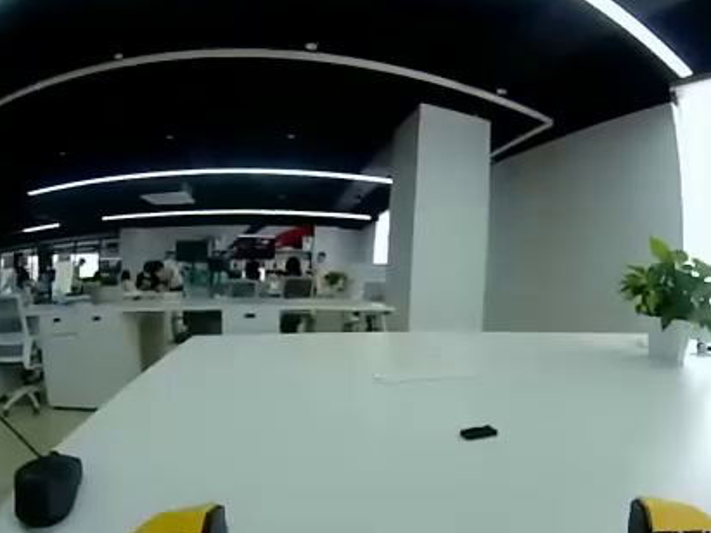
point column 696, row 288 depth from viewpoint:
712 mm
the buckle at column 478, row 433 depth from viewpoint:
362 mm
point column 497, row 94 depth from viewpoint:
2807 mm
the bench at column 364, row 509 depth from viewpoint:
229 mm
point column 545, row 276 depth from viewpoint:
3046 mm
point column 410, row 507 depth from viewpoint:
228 mm
